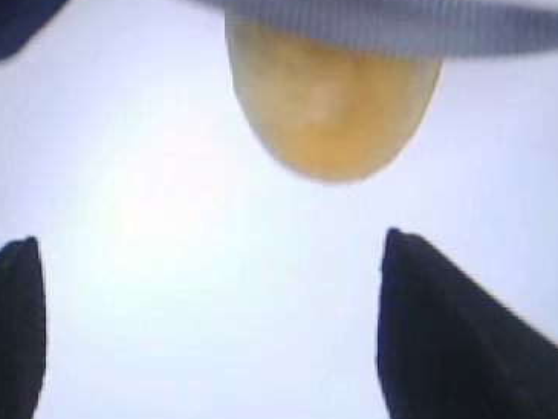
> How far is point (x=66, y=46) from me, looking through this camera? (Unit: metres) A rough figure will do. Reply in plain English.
Point (x=66, y=46) is at a depth of 0.25 m.
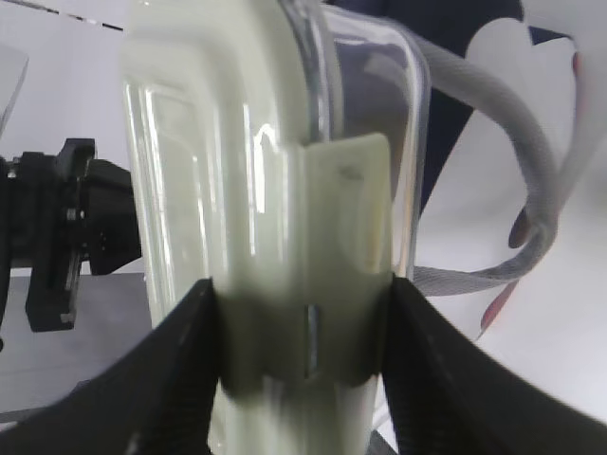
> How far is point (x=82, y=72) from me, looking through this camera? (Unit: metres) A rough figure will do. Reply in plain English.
Point (x=82, y=72) is at a depth of 0.76 m.
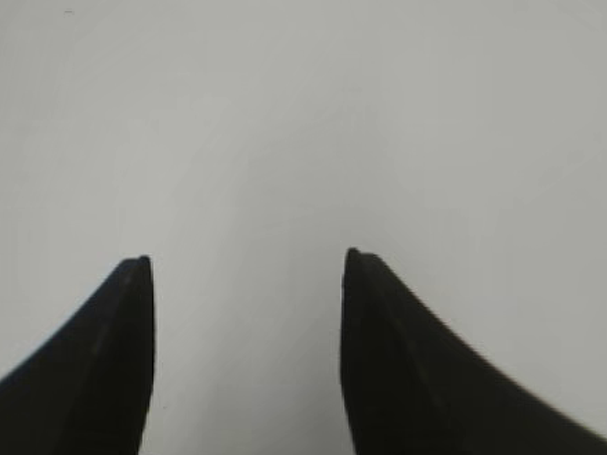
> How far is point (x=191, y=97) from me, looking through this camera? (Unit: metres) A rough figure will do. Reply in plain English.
Point (x=191, y=97) is at a depth of 0.42 m.
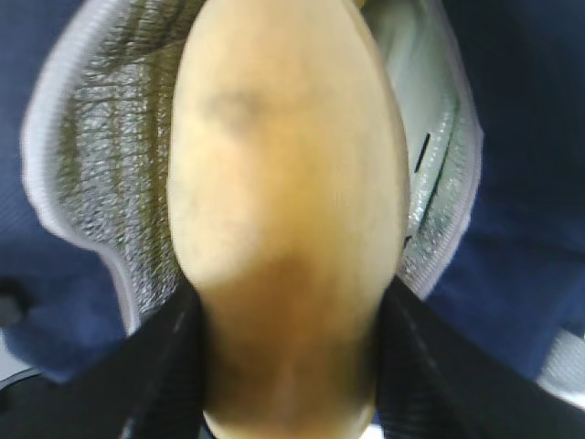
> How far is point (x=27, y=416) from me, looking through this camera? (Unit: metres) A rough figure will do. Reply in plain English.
Point (x=27, y=416) is at a depth of 0.06 m.
